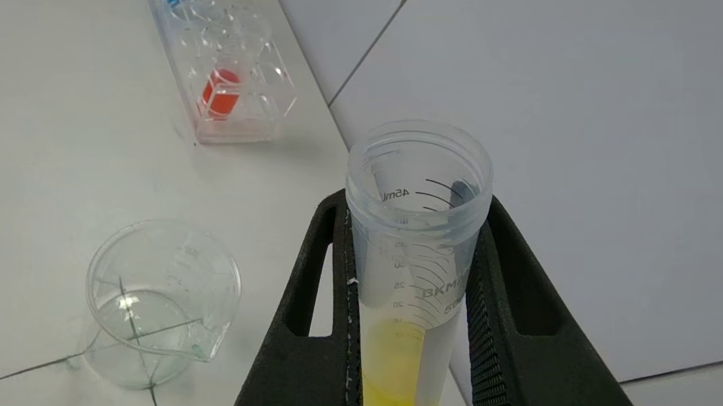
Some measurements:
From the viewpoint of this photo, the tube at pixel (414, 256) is 10 cm away.
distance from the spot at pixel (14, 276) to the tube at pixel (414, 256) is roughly 31 cm
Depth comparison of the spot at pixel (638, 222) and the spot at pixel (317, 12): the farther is the spot at pixel (317, 12).
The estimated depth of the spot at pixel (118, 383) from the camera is 29 cm.
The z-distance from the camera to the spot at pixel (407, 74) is 46 cm.
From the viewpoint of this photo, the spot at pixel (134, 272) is 29 cm away.
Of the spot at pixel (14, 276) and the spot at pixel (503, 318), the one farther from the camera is the spot at pixel (14, 276).
